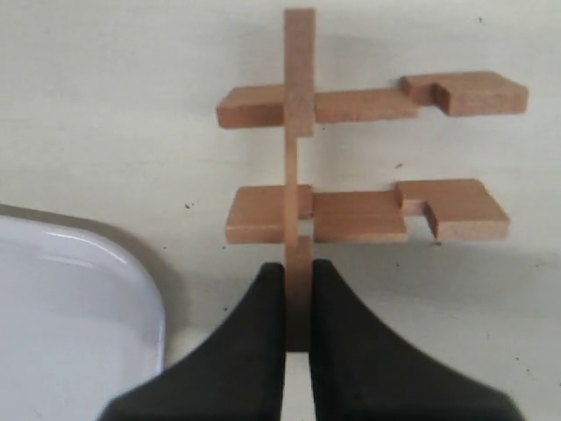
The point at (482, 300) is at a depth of 0.14 meters.
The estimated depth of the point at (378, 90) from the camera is 0.13 meters.
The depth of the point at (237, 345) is 0.08 meters.
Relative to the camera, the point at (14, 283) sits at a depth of 0.16 meters.
